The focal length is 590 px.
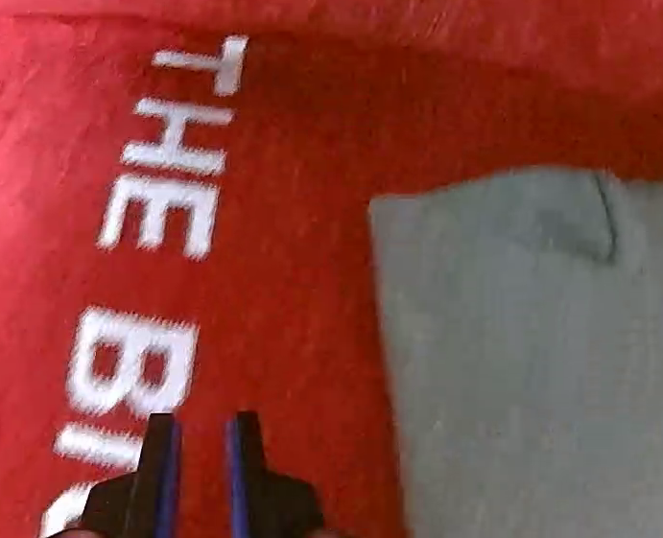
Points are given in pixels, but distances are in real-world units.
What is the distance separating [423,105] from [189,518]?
141 mm

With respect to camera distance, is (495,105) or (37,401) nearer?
(37,401)

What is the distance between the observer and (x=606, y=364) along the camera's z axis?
0.536ft

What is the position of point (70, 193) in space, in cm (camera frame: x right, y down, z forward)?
(-7.4, -2.2, 15.6)

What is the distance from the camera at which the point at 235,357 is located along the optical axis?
15.2 cm

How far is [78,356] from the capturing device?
0.144m

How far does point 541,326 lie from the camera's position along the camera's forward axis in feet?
0.537

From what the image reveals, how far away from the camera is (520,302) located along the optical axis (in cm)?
16.5

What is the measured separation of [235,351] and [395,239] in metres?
0.055

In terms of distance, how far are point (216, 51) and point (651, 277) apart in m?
0.160

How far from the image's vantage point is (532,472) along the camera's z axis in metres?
0.149

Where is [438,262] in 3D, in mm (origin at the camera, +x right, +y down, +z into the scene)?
(30, -2, 166)

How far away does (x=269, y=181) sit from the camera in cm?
16.8

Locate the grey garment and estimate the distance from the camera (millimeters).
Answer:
[643,410], 160 millimeters

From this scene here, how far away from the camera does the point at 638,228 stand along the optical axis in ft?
0.600

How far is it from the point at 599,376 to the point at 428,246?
6.5 cm

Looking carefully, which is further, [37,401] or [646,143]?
[646,143]
